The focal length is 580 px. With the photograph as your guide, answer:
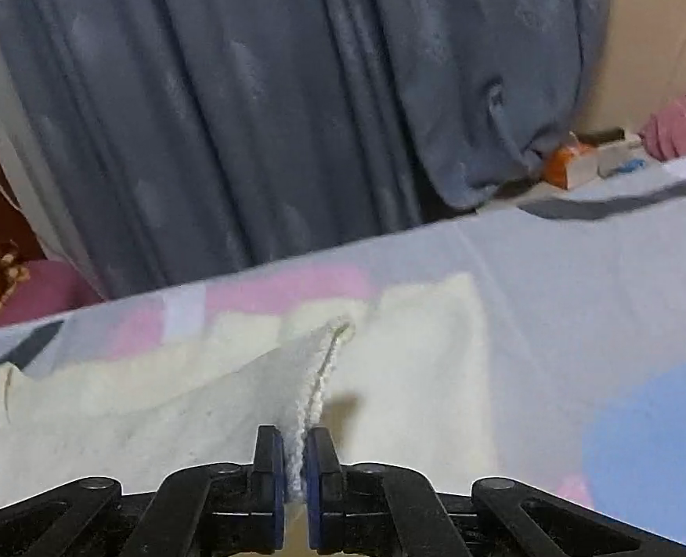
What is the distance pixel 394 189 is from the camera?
3.884ft

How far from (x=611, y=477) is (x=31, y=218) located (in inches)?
52.14

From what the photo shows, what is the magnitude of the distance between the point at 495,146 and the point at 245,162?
0.49 metres

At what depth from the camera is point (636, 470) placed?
0.17 meters

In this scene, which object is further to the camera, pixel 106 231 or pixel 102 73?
pixel 106 231

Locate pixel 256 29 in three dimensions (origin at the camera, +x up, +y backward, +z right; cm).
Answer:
(47.9, -103.7, -15.9)

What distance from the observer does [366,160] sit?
116.0cm

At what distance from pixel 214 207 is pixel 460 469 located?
41.63 inches

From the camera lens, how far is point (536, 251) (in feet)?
0.94

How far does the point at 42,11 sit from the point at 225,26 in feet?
1.21

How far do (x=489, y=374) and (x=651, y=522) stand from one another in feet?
0.29

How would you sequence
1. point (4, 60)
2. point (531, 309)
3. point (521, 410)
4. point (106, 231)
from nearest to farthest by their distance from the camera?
point (521, 410) < point (531, 309) < point (4, 60) < point (106, 231)

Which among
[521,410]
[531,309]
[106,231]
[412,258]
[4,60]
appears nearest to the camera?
[521,410]

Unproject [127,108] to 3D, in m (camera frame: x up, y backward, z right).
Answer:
(0.335, -1.045, -0.414)

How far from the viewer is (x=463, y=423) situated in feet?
0.66

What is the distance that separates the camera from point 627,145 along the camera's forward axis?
3.662 ft

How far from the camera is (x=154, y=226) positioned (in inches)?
45.69

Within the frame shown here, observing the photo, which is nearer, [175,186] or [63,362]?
[63,362]

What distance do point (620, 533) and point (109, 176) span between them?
1208mm

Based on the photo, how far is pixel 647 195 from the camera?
30.4cm

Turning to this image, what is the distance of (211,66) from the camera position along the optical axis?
1036 millimetres

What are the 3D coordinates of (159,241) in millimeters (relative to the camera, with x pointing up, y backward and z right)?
(79, -1176, -383)

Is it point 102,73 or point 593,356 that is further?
point 102,73
